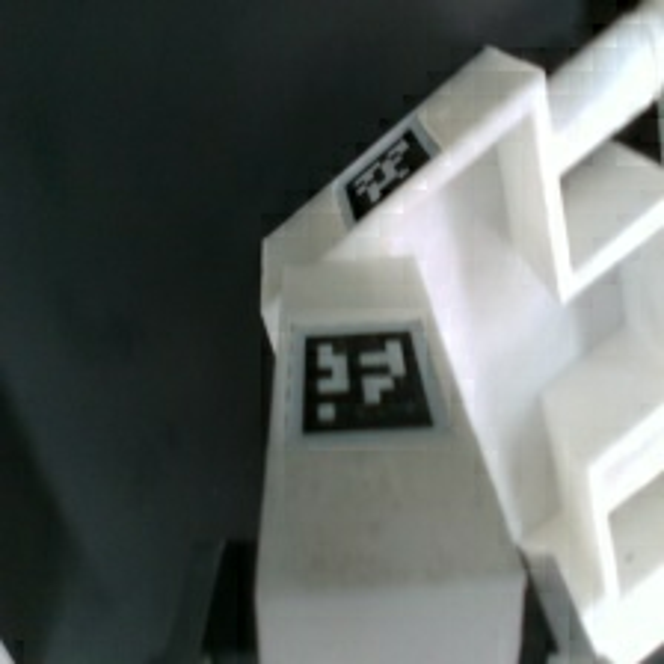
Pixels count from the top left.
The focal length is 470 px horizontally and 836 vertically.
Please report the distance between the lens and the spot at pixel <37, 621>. Approximately 6.0 inches.
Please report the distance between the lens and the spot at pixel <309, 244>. Approximately 4.7 inches.
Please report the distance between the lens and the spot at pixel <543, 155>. Approximately 4.3 inches.
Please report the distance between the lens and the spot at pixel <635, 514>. Approximately 6.1 inches.
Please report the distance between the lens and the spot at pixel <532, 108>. Approximately 4.2 inches.
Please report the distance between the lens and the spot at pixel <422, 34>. Approximately 5.0 inches.
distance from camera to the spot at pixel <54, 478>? Roughly 5.6 inches from the viewpoint.
